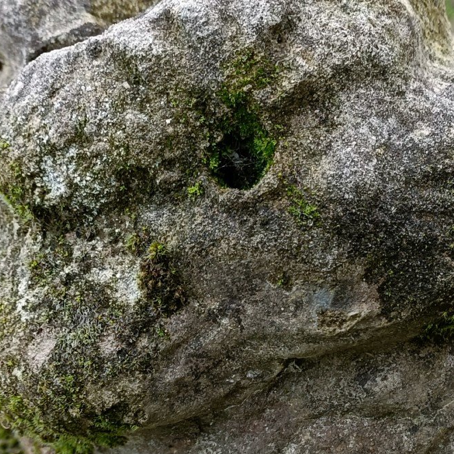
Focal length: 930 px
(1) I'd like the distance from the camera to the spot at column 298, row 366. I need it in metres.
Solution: 0.39 m
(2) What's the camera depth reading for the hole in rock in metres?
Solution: 0.36 m
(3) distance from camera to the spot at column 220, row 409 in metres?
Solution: 0.40 m
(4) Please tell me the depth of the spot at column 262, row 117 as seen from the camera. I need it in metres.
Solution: 0.35 m
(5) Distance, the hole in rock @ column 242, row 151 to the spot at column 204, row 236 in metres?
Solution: 0.04 m
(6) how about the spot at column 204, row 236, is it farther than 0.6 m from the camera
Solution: nope
